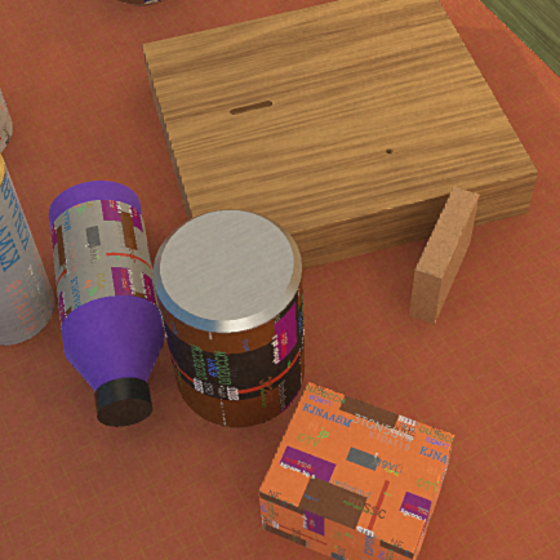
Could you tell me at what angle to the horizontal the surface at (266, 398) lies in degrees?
90°
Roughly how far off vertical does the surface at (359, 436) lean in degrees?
90°
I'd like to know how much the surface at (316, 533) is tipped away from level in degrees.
90°
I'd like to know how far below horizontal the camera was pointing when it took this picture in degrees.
56°
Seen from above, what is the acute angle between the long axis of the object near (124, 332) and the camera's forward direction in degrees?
10°
